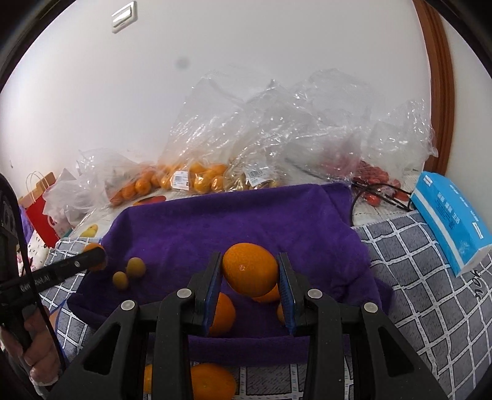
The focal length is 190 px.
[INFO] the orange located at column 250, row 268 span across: 33 millimeters
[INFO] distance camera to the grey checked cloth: 160 millimeters
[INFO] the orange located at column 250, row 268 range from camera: 97 millimeters
